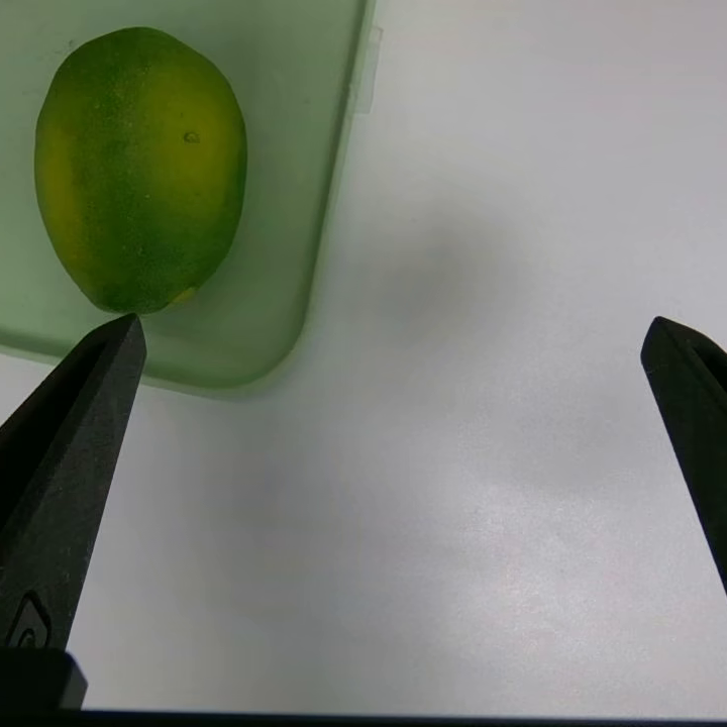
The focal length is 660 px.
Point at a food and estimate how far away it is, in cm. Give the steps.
Location: (142, 144)
Edge pixels: (34, 170), (245, 170)
Size in the image = 245 - 34 = 211 px
Actual size ≈ 5.9 cm
Distance from the camera = focal length × actual size / size in the image = 660 × 5.9 / 211 = 18.5 cm
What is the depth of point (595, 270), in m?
0.23
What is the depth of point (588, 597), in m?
0.24
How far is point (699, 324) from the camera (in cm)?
22.8
